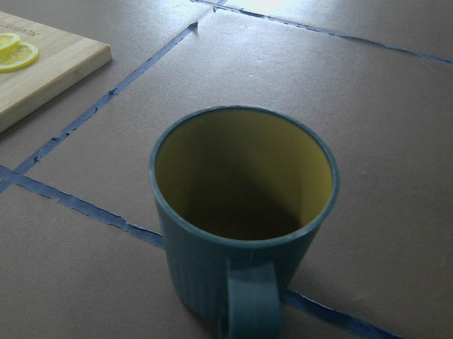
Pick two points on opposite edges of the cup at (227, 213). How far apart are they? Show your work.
Actual span: about 11.8 cm
Endpoints: (188, 307), (270, 111)
Apparent span = sqrt((270 - 188)^2 + (307 - 111)^2) = 212 px
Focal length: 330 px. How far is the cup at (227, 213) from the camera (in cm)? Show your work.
Depth = focal length * actual span / apparent span = 330 * 11.8 / 212 = 18.4 cm
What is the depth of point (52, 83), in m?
0.315
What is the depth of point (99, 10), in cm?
46.5
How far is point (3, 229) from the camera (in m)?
0.221
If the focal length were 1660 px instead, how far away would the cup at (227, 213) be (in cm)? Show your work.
Depth = focal length * actual span / apparent span = 1660 * 11.8 / 212 = 92.4 cm
